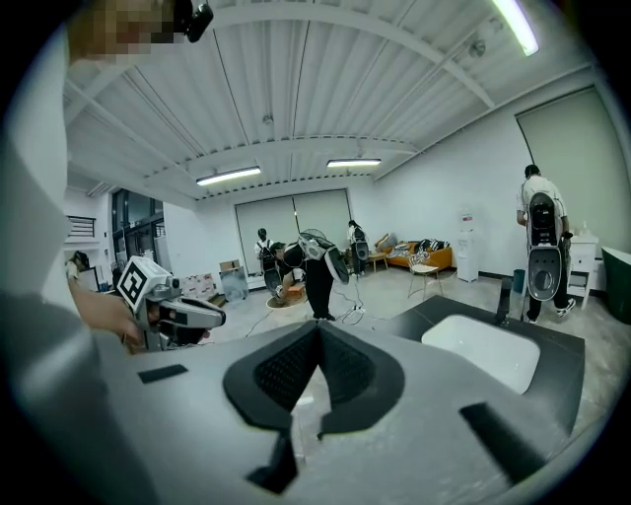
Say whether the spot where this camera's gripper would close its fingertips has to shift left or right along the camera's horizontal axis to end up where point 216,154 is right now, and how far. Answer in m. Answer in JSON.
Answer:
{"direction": "left", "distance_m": 1.682}

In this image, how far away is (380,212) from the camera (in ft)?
15.343

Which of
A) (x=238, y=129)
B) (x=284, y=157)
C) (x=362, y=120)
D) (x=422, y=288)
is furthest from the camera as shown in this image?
(x=284, y=157)

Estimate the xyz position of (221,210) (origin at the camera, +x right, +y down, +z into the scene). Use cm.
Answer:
(-281.7, -107.0, 382.8)

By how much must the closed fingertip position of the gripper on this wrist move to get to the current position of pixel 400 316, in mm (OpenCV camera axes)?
(421, 292, 544)

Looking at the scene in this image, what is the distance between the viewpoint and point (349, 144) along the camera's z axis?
2354mm

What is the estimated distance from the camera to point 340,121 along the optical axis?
6.200ft

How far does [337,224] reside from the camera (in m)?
4.587

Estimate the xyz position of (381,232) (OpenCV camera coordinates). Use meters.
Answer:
(2.087, -0.498, 4.694)

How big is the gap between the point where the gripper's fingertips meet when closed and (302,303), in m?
1.830

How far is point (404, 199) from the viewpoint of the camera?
3.558 metres

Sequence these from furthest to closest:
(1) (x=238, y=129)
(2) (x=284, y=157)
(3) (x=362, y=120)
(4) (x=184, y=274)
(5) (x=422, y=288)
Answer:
1. (4) (x=184, y=274)
2. (2) (x=284, y=157)
3. (5) (x=422, y=288)
4. (3) (x=362, y=120)
5. (1) (x=238, y=129)

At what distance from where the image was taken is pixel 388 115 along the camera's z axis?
174.2 centimetres

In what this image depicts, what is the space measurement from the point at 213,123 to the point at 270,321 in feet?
9.904

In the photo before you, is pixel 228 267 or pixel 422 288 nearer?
pixel 422 288

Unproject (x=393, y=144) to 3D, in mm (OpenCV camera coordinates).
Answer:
(1557, -2112, 2503)

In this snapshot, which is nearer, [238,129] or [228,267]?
[238,129]

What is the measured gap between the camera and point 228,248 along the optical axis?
391.9 cm

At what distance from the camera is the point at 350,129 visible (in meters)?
2.104

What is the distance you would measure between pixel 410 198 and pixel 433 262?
1756mm

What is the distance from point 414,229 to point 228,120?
4.376m

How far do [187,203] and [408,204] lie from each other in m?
5.892

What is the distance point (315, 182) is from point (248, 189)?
1989 mm

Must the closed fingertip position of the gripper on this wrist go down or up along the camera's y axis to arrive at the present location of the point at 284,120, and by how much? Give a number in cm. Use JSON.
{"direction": "up", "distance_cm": 184.2}

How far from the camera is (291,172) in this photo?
3495 mm

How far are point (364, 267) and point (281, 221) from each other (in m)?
2.700

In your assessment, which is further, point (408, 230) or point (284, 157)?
point (408, 230)
